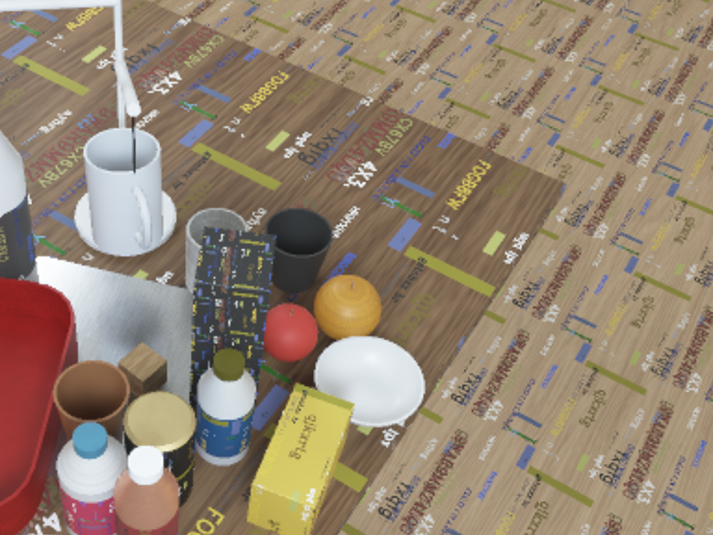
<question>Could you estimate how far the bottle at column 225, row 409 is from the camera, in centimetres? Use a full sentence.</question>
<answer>The bottle at column 225, row 409 lies at roughly 92.8 cm from the camera.</answer>
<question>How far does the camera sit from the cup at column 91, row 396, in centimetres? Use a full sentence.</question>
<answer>The z-distance from the camera to the cup at column 91, row 396 is 96.8 cm.</answer>
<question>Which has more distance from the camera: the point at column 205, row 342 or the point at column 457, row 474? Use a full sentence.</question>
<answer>Of the two, the point at column 457, row 474 and the point at column 205, row 342, the farther is the point at column 457, row 474.</answer>
